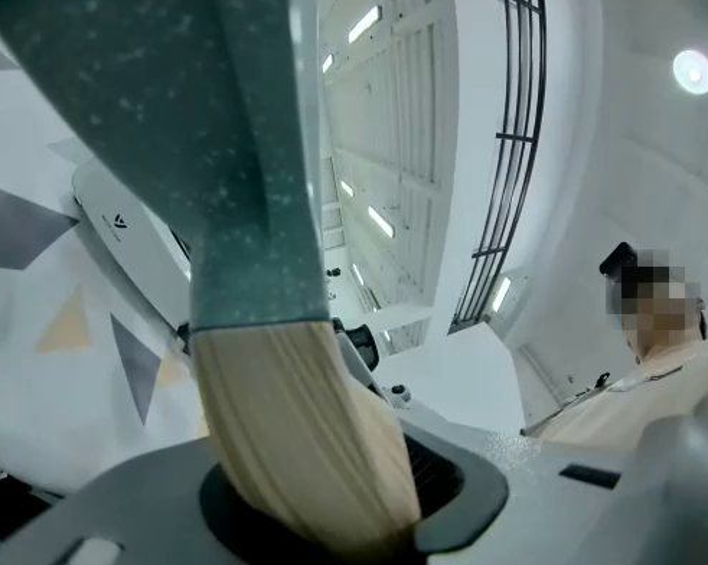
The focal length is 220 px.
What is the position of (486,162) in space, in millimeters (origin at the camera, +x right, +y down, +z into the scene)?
(1263, -1194, 1802)

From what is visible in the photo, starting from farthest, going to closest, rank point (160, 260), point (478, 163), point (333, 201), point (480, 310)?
point (333, 201)
point (480, 310)
point (478, 163)
point (160, 260)

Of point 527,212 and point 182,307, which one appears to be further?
point 527,212

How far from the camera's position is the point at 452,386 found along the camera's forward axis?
2.75 metres

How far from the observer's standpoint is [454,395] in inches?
104.37

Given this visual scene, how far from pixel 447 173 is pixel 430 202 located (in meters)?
0.59

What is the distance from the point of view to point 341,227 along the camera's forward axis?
622.3 cm

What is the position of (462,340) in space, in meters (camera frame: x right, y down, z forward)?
(1.805, 0.946, 3.298)

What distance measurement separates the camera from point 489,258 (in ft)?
9.30

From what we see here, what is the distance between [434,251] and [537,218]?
183.2cm

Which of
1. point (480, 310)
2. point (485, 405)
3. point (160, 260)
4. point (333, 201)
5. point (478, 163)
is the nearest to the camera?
point (160, 260)

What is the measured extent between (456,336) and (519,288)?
5.709ft

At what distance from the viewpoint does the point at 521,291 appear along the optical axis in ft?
12.10

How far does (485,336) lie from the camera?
3.32 m

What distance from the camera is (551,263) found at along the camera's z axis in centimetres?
306.7

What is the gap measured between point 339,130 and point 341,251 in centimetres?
318.6

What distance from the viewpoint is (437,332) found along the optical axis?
10.812 feet

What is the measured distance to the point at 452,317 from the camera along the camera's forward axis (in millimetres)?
3140

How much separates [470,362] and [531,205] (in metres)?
2.49

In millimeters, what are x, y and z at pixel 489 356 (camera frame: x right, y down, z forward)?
(2200, 1161, 3034)

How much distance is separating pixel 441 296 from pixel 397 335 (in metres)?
1.27

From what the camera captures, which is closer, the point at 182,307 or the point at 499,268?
the point at 182,307

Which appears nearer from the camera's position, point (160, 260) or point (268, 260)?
point (268, 260)
